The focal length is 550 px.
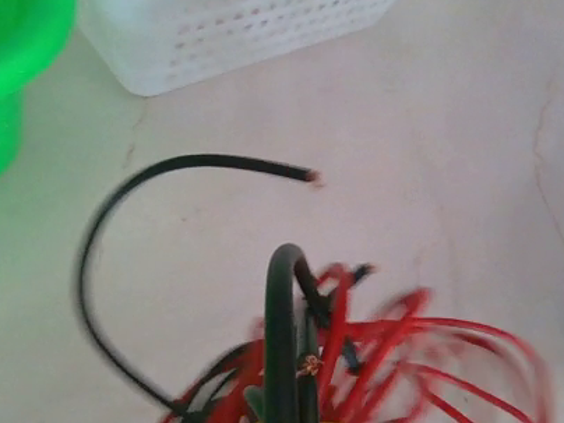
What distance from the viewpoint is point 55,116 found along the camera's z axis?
299mm

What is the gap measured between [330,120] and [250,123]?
0.167 ft

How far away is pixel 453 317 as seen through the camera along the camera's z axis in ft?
0.92

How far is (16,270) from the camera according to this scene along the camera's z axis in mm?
246

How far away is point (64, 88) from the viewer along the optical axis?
0.31 m

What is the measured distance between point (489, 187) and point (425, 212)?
0.05m

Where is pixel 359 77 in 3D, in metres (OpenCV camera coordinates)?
(0.052, -0.089, 0.372)

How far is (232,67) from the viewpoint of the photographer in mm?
335

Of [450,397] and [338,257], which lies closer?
[450,397]

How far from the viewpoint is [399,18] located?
420mm

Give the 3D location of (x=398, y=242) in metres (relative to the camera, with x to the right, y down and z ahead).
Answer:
(0.064, 0.017, 0.302)

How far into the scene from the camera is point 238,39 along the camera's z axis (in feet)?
0.98

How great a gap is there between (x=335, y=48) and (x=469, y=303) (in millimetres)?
196

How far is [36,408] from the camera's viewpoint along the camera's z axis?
21.6 centimetres

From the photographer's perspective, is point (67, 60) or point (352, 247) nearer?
point (352, 247)

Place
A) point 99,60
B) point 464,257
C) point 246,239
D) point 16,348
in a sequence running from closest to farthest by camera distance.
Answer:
point 16,348, point 246,239, point 464,257, point 99,60

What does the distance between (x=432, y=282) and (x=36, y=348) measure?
0.641 ft

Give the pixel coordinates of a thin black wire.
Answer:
(288, 334)
